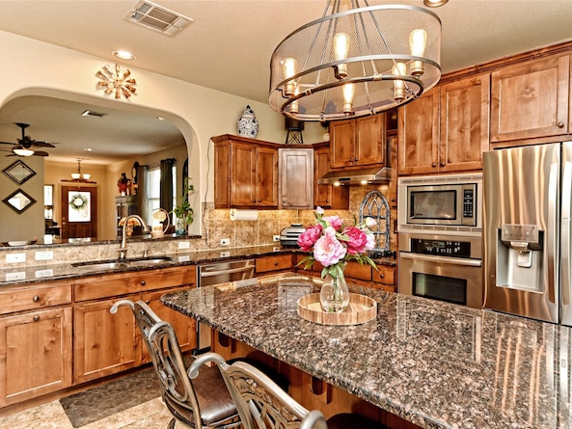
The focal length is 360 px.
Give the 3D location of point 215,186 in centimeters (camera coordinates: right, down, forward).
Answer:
(-81, -32, 418)

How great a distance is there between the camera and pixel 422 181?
304cm

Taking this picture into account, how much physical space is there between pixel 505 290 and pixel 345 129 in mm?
2203

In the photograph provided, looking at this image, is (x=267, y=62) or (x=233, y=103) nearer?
(x=267, y=62)

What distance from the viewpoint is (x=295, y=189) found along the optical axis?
4.48m

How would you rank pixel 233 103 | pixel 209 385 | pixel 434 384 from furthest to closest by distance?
pixel 233 103 > pixel 209 385 > pixel 434 384

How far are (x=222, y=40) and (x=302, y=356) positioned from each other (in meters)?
2.65

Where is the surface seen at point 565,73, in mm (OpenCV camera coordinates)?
(1842, -927, 2325)

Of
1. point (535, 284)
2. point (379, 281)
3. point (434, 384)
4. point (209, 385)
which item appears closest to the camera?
point (434, 384)

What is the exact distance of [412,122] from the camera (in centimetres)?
315

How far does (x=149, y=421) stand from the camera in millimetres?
2402

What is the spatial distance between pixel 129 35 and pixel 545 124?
3135 mm

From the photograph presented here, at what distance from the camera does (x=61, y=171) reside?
400 inches

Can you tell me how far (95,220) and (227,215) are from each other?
820cm

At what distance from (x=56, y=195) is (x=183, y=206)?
810 cm

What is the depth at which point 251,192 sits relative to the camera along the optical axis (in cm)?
421

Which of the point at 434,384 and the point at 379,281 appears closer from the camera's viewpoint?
the point at 434,384

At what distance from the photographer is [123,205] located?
914 centimetres

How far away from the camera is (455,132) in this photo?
9.45ft

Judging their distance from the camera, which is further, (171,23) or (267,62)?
(267,62)

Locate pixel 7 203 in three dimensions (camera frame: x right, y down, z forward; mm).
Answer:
(-4974, -189, 6539)

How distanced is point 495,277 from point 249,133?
117 inches

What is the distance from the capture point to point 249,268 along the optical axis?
378 cm
